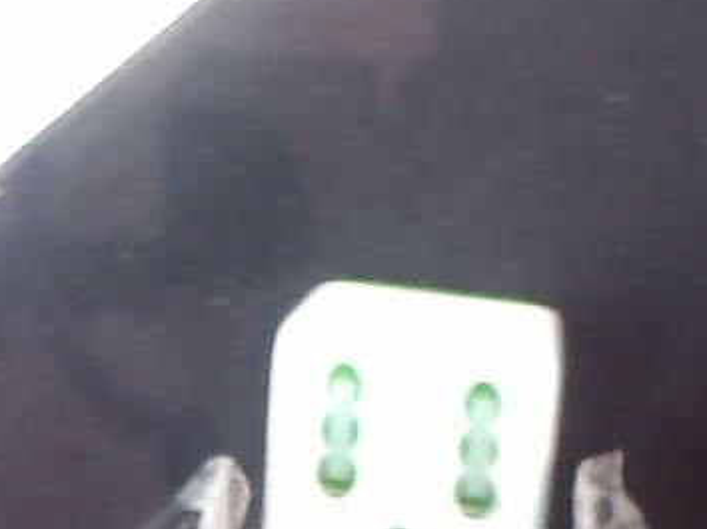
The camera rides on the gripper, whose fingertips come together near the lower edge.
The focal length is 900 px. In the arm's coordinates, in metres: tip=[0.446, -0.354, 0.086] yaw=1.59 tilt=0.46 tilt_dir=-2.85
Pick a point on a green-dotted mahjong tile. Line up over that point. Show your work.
Green-dotted mahjong tile: pixel (414, 434)
Where the gripper would land: (421, 461)
Gap right in the picture: about -0.001 m
Gap up in the picture: about 0.003 m
Picture right, in the arm's axes = (cos(yaw), sin(yaw)) = (cos(1.59), sin(1.59)) = (-0.019, 1.000)
Picture up, in the arm's axes = (-sin(yaw), cos(yaw)) = (-1.000, -0.019)
Move = gap right * picture right + gap up * picture up = -0.001 * (-0.019, 1.000) + 0.003 * (-1.000, -0.019) = (-0.003, -0.001) m
New position = tip + move = (0.446, -0.354) + (-0.003, -0.001) = (0.443, -0.355) m
Length of the move = sqrt((-0.003)^2 + (-0.001)^2) = 0.003 m
Lined up before the move (within 0.02 m)? 0.003 < 0.02, so yes
